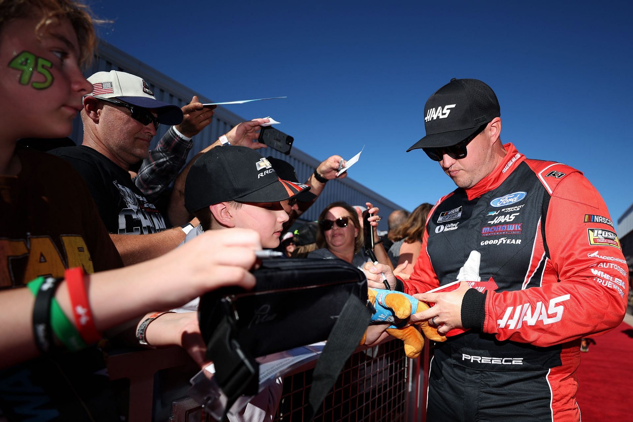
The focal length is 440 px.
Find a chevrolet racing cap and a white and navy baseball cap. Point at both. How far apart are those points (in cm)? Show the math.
Chevrolet racing cap: pixel (235, 179), depth ≈ 87.4 cm
White and navy baseball cap: pixel (133, 94), depth ≈ 110.5 cm
Gap across the image ≈ 37.6 cm
Depth gap = 110.5 − 87.4 = 23.1 cm
Total distance = √(gap across the image² + depth gap²) = √(37.6² + 23.1²) = 44.1 cm
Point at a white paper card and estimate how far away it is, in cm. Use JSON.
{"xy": [240, 101], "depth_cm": 119.8}
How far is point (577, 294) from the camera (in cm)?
75.2
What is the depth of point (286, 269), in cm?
53.6
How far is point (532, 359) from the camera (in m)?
0.849
